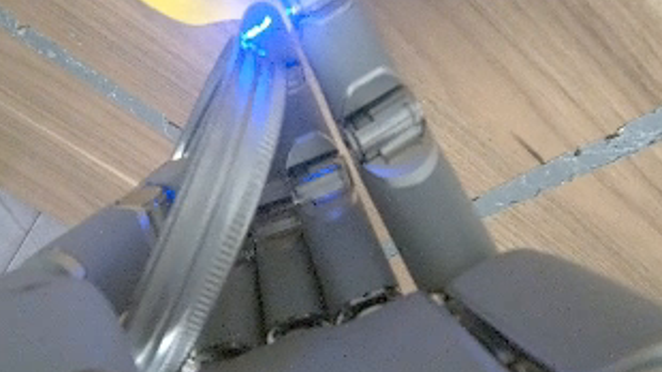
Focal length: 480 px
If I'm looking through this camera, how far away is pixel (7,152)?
Somewhere near 418 mm.

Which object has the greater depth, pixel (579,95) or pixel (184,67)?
That would be pixel (184,67).

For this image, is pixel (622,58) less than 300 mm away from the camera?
Yep.

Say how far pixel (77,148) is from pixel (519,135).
About 332 mm apart.

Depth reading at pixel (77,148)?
Maybe 382 mm.

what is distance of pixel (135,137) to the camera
Pixel (135,137) sits about 350 mm away.

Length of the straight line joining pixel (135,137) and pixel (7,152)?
Around 169 mm, point to point.

